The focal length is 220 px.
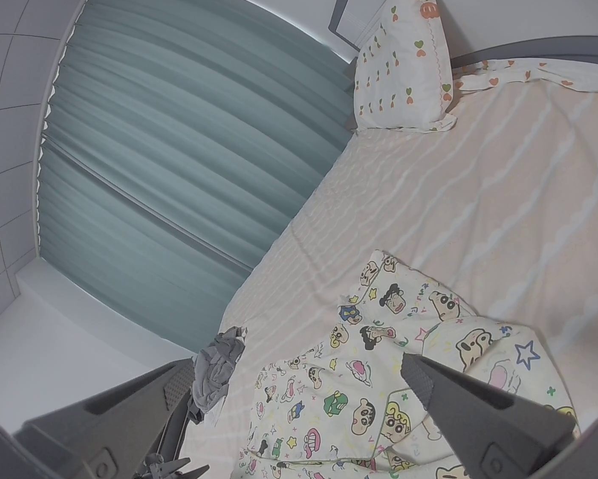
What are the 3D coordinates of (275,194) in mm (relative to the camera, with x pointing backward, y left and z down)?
(-1566, 170, -324)

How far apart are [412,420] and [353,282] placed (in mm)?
296

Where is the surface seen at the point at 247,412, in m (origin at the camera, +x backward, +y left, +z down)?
(-0.512, 0.146, 0.491)

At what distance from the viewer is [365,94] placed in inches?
31.63

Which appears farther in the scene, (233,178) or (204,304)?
(204,304)

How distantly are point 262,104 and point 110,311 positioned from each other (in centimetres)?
281.9

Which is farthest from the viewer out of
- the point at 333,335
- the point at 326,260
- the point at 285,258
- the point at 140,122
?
the point at 140,122

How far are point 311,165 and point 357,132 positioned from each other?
18.55 inches

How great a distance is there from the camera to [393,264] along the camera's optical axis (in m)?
0.37

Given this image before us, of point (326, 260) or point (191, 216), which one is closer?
point (326, 260)

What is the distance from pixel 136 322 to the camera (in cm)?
215.8

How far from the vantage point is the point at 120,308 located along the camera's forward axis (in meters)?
2.06

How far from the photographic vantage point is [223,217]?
1.63 m

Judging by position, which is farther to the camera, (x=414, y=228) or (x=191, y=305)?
(x=191, y=305)

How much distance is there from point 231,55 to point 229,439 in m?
1.93

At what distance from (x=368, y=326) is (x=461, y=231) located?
205 millimetres

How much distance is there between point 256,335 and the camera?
31.28 inches

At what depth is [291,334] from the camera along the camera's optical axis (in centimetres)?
56.5

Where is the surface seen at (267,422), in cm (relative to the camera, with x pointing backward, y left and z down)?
(-40.6, 7.1, 41.6)

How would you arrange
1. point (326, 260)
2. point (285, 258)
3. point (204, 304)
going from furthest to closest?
1. point (204, 304)
2. point (285, 258)
3. point (326, 260)

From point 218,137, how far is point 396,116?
3.949ft

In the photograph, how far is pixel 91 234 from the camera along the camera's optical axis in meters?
1.64

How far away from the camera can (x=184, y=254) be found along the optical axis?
1.75 m
